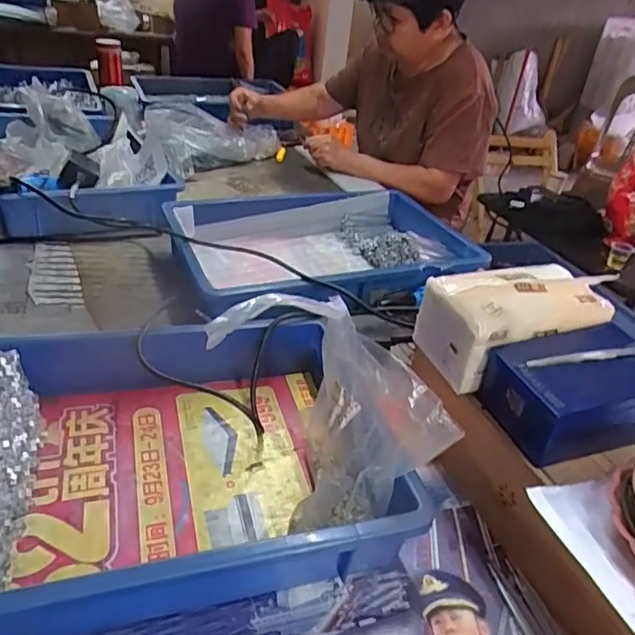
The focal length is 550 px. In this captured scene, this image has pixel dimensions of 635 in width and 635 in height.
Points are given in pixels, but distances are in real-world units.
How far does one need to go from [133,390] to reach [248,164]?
78.2 centimetres

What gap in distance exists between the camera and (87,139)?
1076 mm

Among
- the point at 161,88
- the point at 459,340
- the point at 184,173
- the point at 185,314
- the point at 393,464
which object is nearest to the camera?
the point at 393,464

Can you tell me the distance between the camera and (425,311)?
0.546 metres

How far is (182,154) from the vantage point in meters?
1.129

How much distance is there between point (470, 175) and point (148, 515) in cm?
105.2

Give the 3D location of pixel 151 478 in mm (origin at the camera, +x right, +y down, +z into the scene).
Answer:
(-152, 147, 507)

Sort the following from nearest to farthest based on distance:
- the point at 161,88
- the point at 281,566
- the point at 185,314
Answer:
the point at 281,566, the point at 185,314, the point at 161,88

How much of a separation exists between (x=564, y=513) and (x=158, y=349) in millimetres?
412

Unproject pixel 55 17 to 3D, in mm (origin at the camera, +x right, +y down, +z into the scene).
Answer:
(-958, -1100, 2030)

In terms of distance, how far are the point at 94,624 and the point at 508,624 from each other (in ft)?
1.023

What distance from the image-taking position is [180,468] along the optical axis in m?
0.517

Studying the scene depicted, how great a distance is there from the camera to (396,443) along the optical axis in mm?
435

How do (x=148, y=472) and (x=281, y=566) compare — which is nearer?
(x=281, y=566)

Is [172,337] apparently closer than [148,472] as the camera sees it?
No

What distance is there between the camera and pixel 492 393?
1.727ft

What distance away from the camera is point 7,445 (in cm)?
44.0

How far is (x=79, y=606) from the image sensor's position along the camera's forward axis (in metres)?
0.349

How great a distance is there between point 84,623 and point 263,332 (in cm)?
31.9

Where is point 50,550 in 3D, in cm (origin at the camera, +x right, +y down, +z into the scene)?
(-21.0, 18.3, 43.5)

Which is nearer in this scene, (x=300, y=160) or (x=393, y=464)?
(x=393, y=464)

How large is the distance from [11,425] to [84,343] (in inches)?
4.49

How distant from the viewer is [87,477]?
1.633 ft
